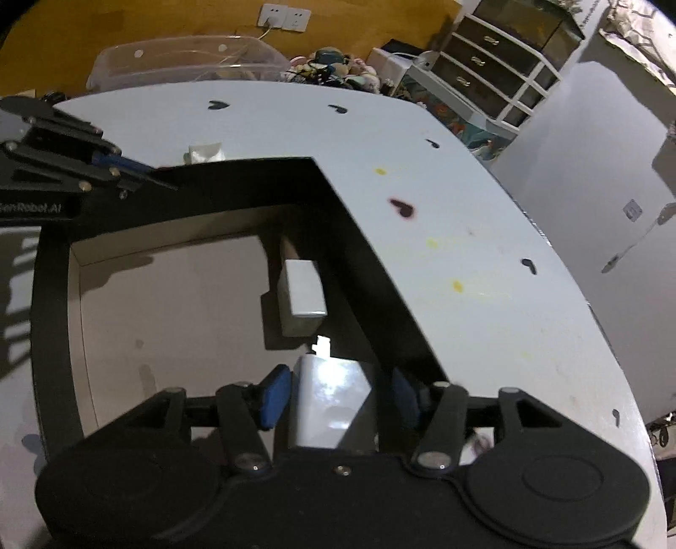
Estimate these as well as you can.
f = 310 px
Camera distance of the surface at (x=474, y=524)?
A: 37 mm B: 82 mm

A

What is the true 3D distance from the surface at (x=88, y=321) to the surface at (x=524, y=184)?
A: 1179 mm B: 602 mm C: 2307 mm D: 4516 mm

A

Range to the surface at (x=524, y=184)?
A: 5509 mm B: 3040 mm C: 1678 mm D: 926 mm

D

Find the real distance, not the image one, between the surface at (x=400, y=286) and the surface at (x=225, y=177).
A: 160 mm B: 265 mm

A

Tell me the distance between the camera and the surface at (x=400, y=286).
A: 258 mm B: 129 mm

A

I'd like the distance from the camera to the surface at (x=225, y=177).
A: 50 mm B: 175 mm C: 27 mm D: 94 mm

B

